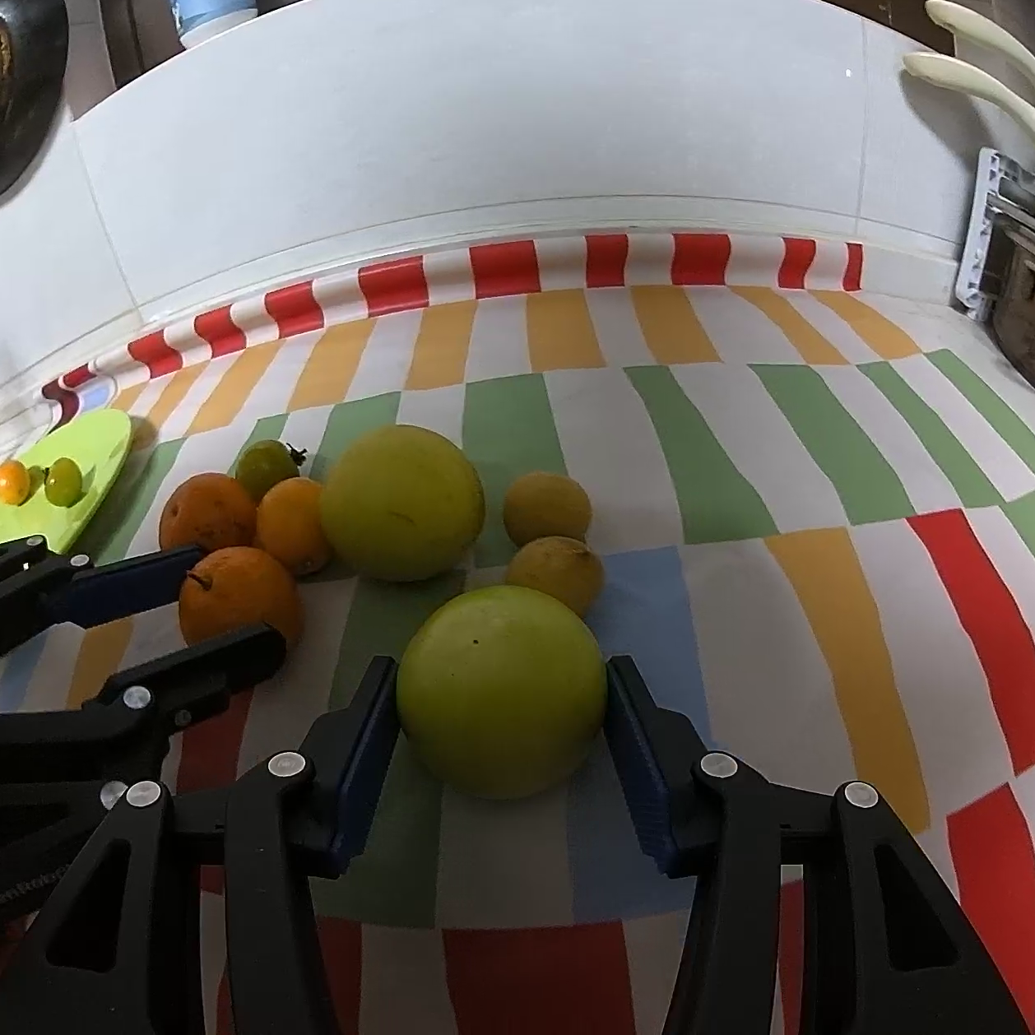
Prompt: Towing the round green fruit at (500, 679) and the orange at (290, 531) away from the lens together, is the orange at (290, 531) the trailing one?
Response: no

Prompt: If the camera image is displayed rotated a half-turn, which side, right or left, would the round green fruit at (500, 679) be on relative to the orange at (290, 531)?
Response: left

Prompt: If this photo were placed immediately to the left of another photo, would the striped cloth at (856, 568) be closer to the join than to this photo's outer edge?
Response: yes

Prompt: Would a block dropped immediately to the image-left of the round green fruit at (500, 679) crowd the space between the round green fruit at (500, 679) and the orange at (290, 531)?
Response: yes

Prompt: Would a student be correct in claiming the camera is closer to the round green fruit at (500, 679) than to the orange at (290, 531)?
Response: yes

